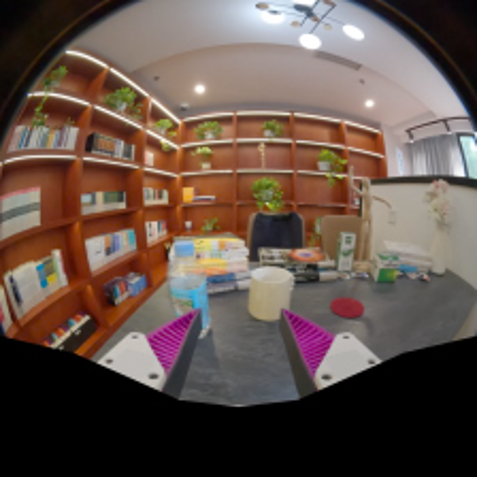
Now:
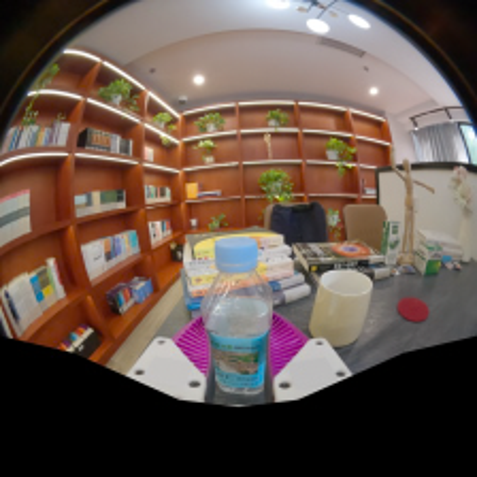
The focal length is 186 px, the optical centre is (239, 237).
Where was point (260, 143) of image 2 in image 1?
[255, 152]
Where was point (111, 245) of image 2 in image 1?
[111, 242]
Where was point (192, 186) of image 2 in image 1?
[188, 190]
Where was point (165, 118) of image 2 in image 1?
[166, 124]
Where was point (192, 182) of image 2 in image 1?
[189, 186]
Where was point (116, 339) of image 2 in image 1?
[110, 327]
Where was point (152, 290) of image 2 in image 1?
[145, 285]
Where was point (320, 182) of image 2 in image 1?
[310, 191]
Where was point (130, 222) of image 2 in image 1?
[130, 221]
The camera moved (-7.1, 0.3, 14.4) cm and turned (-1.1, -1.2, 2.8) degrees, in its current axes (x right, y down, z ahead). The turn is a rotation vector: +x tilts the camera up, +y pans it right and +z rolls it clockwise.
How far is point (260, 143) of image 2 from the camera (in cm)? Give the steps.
In image 1: (255, 152)
Lens distortion: too large to triangulate
Depth by eye ≈ 225.2 cm
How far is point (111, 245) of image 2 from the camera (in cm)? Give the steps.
In image 1: (111, 242)
Lens distortion: too large to triangulate
Depth by eye ≈ 123.5 cm
